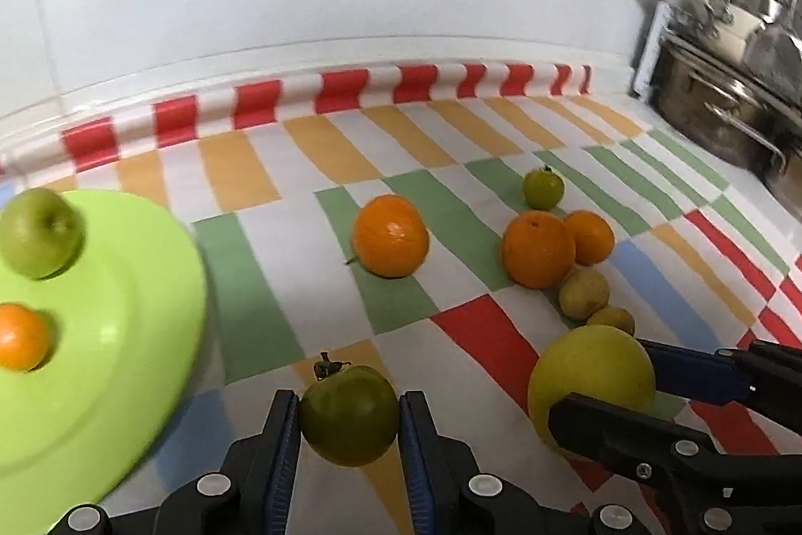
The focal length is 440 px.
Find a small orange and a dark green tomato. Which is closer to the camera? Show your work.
Small orange: pixel (16, 337), depth ≈ 15.1 cm
Dark green tomato: pixel (348, 414), depth ≈ 11.0 cm
Comparison: 11.0 < 15.1
Closer to the camera: dark green tomato
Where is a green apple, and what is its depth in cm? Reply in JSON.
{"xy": [38, 232], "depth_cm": 18.3}
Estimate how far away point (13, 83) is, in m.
0.230
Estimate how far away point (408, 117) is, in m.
0.360
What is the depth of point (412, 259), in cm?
21.0
